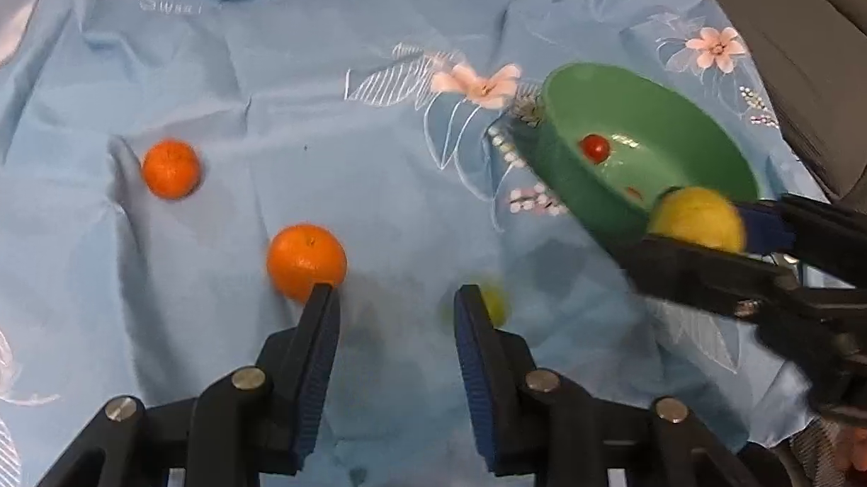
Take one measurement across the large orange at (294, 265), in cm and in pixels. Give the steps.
True span ≈ 4.3 cm
Opposite edges: (271, 278), (339, 242)
Span in the image = sqrt((339 - 271)^2 + (278 - 242)^2) = 77 px
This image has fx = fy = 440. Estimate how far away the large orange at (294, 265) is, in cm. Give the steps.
Distance = focal length * true span / span in the image = 440 * 4.3 / 77 = 24.6 cm
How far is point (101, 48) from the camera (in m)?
0.377
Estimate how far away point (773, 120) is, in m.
0.502
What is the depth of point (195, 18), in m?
0.461
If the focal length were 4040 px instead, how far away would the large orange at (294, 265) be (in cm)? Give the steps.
Distance = focal length * true span / span in the image = 4040 * 4.3 / 77 = 225.6 cm
